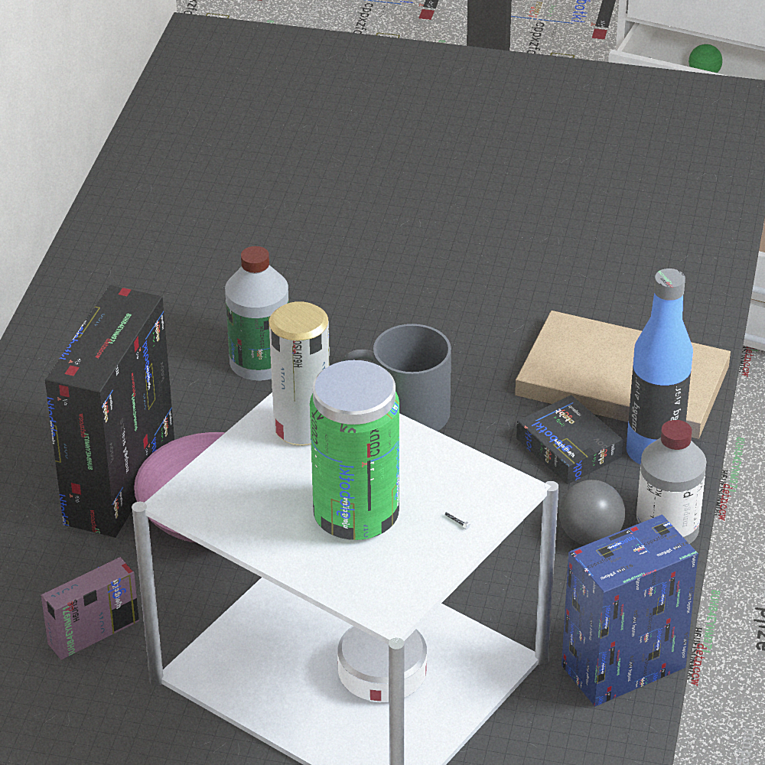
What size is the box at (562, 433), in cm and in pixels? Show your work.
Physical size ≈ 9.2 cm
Endpoints: (538, 411), (600, 467)
Size in pixels = √((600 − 538)² + (467 − 411)²) = 84 px
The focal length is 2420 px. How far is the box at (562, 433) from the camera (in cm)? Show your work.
Distance = focal length × physical size ÷ size in pixels = 2420 × 9.2 ÷ 84 = 265.0 cm
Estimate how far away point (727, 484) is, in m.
3.83
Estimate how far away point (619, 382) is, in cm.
261.2
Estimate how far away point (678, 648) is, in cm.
230.3
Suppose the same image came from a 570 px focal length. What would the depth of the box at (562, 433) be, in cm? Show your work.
Distance = focal length × physical size ÷ size in pixels = 570 × 9.2 ÷ 84 = 62.4 cm
